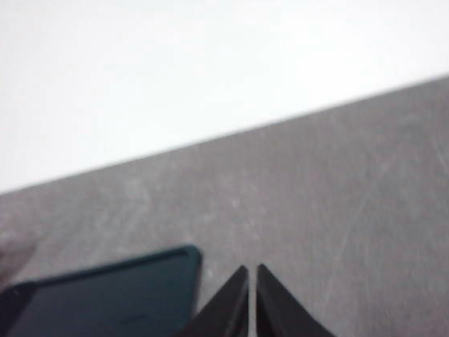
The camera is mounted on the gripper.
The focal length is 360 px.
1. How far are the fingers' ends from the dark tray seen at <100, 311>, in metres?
0.318 metres.
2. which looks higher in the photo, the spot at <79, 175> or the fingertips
The spot at <79, 175>.
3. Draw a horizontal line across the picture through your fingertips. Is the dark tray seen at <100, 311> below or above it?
Below.
